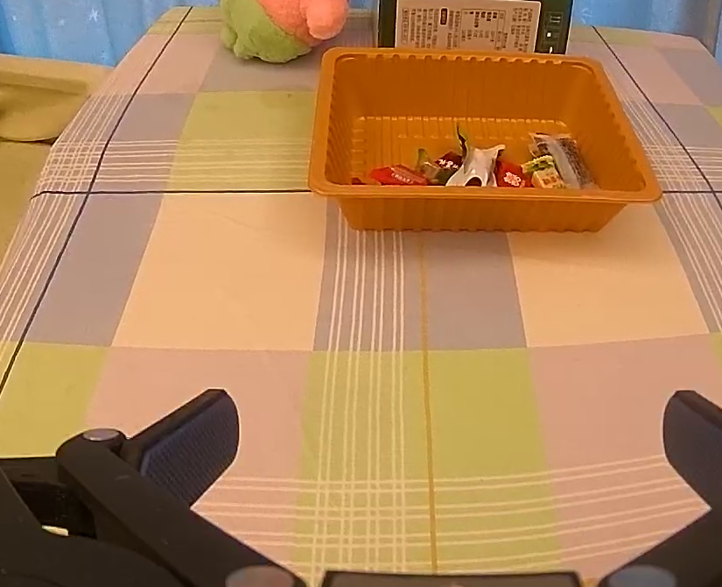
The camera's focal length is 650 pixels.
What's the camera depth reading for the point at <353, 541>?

Roughly 0.355 meters from the viewpoint.

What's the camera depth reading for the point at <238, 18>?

Roughly 0.704 meters from the viewpoint.

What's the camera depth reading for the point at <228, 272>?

Roughly 0.503 meters from the viewpoint.

